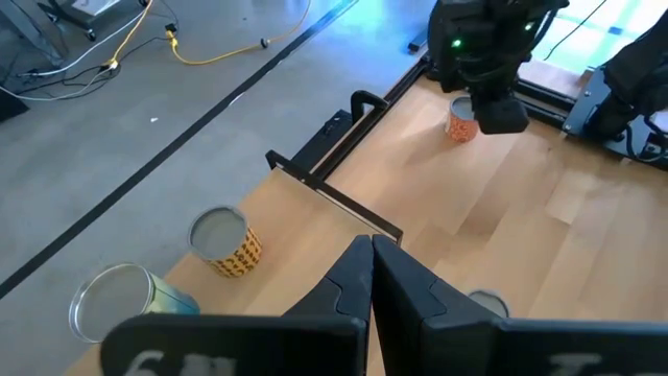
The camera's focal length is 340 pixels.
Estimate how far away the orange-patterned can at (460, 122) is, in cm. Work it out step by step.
Real size ≈ 8.2 cm
Endpoints: (453, 99), (466, 141)
Apparent size = √((466 − 453)² + (141 − 99)²) = 44 px
Distance from the camera = focal length × real size / apparent size = 340 × 8.2 / 44 = 63.4 cm
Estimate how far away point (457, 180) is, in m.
0.60
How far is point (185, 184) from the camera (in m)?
1.72
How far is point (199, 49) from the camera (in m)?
2.34
